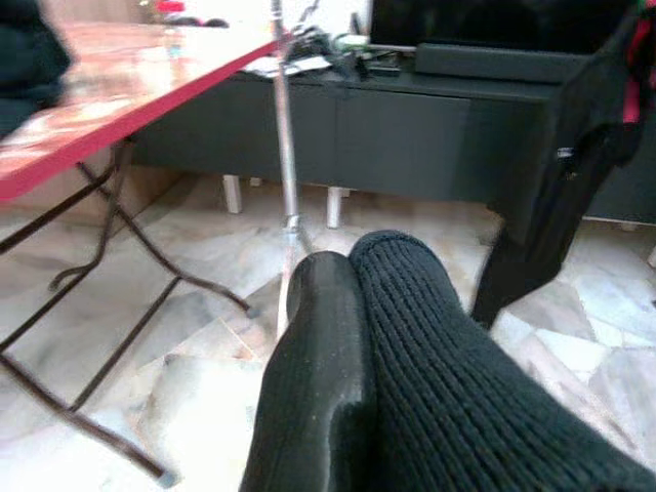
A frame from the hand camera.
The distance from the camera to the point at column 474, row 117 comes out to 107.2 cm.
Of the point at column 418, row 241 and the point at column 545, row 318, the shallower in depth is the point at column 418, row 241.
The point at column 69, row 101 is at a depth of 42.4 cm.
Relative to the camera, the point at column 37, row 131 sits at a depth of 35.3 cm.
